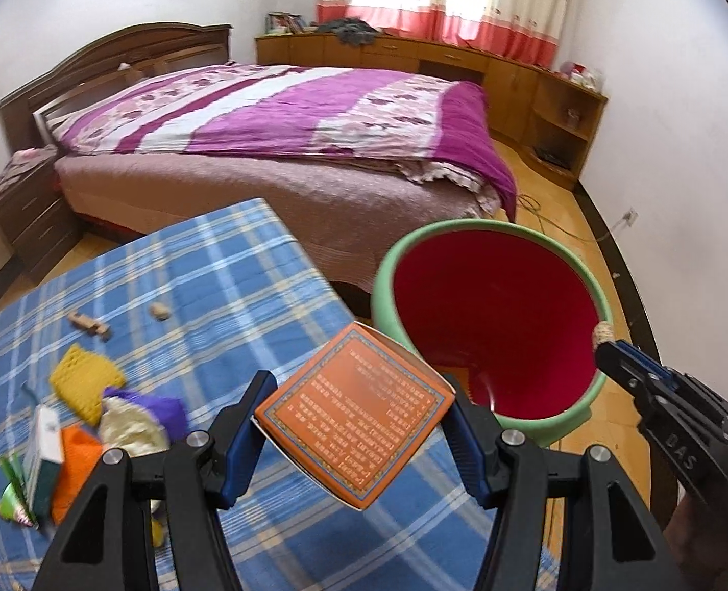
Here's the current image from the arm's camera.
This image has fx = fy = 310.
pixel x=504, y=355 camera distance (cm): 43.6
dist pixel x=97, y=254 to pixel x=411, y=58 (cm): 279.3
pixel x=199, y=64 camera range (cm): 174.9
